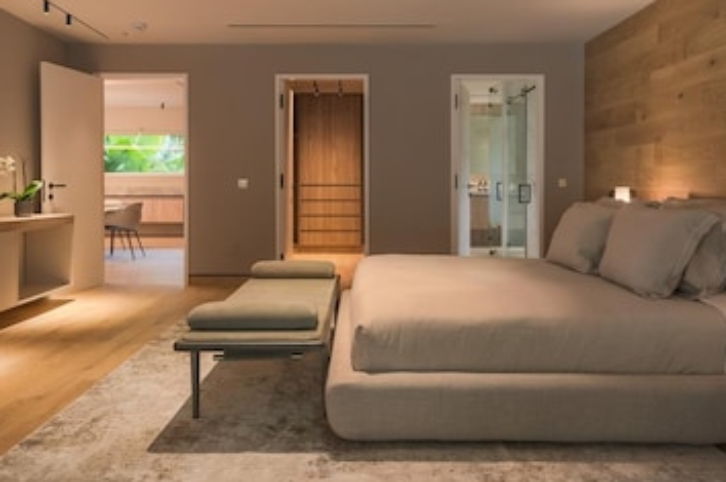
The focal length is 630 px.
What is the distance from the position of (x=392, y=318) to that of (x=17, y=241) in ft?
11.2

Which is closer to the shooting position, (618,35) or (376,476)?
(376,476)

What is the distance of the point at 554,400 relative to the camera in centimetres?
253

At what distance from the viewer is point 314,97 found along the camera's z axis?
31.2ft

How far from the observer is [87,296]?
580cm

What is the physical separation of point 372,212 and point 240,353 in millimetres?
3920

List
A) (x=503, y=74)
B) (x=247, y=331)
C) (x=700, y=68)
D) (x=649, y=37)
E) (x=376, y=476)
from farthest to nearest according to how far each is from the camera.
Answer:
(x=503, y=74)
(x=649, y=37)
(x=700, y=68)
(x=247, y=331)
(x=376, y=476)

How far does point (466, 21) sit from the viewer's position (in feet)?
17.4

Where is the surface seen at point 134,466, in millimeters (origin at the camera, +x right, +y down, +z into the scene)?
(-842, 819, 2428)

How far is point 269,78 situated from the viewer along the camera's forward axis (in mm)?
6300

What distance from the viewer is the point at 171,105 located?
35.2ft

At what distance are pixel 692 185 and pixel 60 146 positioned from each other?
17.0ft

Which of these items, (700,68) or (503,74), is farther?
(503,74)

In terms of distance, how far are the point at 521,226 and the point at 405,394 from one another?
4606mm

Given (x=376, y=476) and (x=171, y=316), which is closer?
(x=376, y=476)

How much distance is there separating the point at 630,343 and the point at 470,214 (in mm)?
4279

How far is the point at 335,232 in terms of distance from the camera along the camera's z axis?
9.67 metres

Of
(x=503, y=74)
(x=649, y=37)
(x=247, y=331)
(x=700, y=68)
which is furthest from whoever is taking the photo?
(x=503, y=74)

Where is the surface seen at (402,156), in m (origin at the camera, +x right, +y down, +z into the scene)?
(0.41, -0.88, 6.40)

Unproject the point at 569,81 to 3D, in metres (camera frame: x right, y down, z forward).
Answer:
(2.11, -1.64, 6.23)

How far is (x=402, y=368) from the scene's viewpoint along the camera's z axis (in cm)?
258

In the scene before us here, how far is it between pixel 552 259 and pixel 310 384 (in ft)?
5.80

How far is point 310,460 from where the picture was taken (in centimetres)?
247
